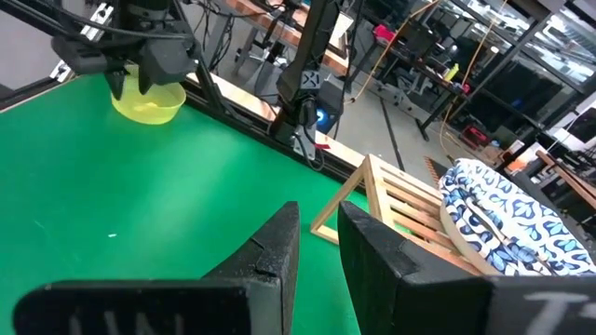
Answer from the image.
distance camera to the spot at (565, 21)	3.39 m
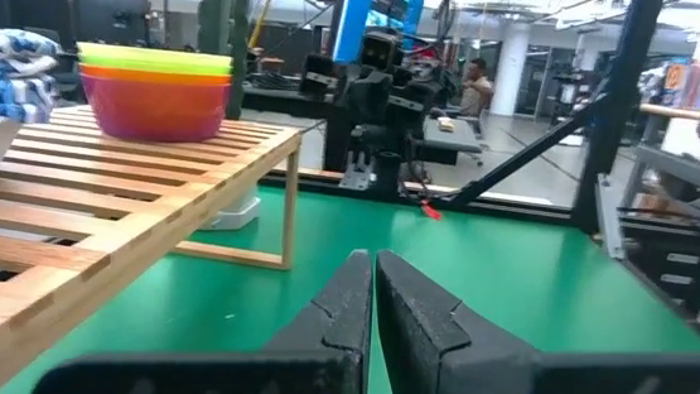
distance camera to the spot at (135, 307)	0.40 m
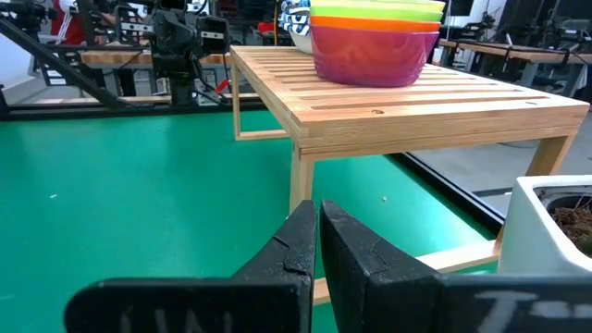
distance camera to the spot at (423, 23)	0.24 m
